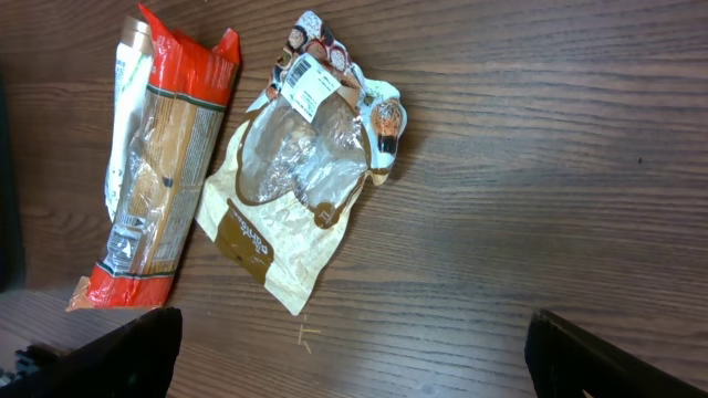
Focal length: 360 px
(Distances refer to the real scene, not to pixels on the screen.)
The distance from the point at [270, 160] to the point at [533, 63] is twenty-one centimetres.
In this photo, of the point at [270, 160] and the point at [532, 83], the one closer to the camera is the point at [532, 83].
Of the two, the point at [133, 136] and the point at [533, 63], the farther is the point at [133, 136].
